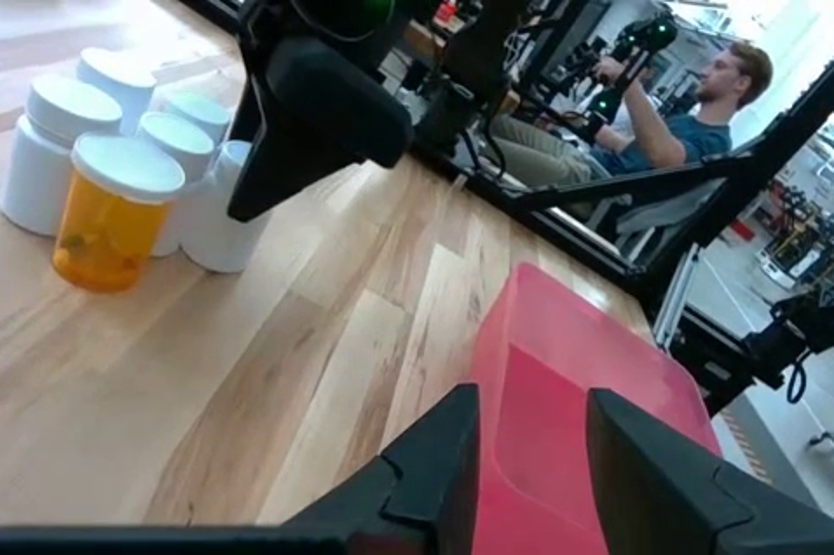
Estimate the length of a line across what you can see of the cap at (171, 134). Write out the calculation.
Real size ≈ 4.0 cm
Edge pixels: (148, 113), (207, 168)
Size in pixels = √((207 - 148)² + (168 - 113)²) = 81 px
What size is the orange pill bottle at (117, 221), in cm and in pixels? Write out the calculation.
Real size ≈ 7.8 cm
Edge pixels: (105, 293), (133, 138)
Size in pixels = √((133 - 105)² + (293 - 138)²) = 158 px
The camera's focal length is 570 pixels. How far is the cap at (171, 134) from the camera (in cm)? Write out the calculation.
Depth = focal length · real size / size in pixels = 570 · 4.0 / 81 = 28.1 cm
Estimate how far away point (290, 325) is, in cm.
34.8
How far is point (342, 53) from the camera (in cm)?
28.2
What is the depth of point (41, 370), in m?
0.237
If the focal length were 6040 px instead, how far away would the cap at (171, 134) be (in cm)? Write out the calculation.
Depth = focal length · real size / size in pixels = 6040 · 4.0 / 81 = 298.3 cm
